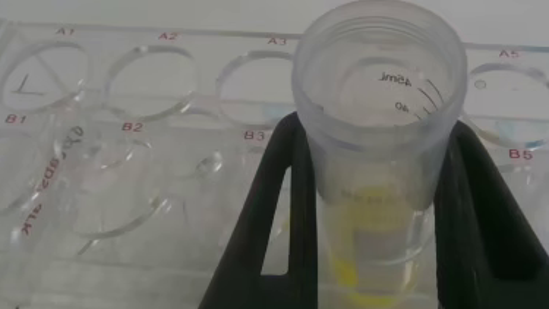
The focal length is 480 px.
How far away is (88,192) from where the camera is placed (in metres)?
0.23

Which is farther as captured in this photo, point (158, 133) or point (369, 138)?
point (158, 133)

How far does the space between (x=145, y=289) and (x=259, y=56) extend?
5.01 inches

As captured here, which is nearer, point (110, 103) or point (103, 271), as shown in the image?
point (103, 271)

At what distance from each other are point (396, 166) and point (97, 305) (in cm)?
14.6

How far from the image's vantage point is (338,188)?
0.374 ft

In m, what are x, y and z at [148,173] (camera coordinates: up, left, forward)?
(-0.008, 0.055, 0.222)

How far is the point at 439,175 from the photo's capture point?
4.35 inches

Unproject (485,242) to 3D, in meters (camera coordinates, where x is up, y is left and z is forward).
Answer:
(-0.016, -0.039, 0.084)

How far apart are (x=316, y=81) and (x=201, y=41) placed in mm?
170

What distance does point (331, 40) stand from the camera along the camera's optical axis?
11.1cm

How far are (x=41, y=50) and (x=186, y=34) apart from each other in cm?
8.2

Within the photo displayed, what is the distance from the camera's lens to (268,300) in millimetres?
78

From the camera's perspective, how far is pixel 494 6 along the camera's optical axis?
0.25m

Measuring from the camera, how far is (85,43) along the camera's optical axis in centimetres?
27.9

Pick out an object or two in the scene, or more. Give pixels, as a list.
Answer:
- clear rack (28, 158)

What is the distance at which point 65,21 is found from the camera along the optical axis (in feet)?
0.96

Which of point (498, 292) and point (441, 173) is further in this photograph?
point (441, 173)
